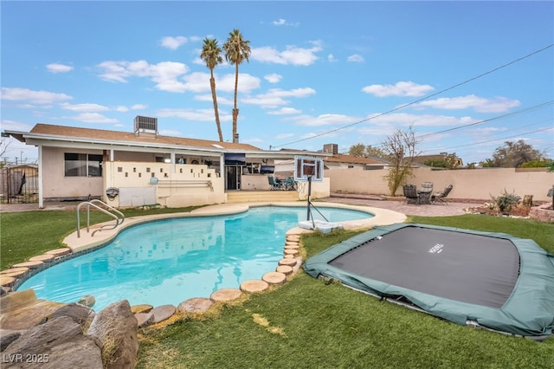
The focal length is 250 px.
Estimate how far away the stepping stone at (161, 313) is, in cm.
294.1
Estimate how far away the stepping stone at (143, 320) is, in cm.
273.6
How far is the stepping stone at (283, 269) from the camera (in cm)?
433.2
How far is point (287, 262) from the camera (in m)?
4.688
